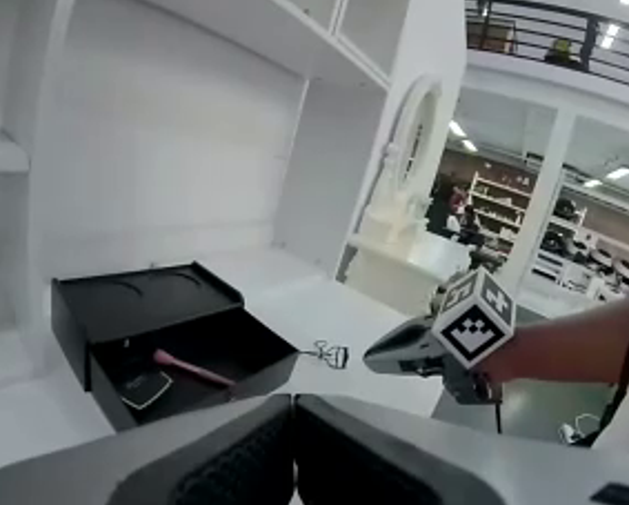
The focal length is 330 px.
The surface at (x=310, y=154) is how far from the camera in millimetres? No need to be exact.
889 millimetres
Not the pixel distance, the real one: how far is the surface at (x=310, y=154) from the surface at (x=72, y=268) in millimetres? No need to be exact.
636 millimetres
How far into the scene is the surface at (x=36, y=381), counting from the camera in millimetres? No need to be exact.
307 millimetres
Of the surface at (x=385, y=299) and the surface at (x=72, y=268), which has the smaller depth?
the surface at (x=72, y=268)
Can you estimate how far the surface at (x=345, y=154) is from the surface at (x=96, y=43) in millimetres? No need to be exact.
607 millimetres
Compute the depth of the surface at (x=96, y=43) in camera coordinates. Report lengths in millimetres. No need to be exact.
407 millimetres
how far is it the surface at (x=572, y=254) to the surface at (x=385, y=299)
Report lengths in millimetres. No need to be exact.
3564 millimetres
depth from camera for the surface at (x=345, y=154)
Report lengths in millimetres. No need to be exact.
841 millimetres
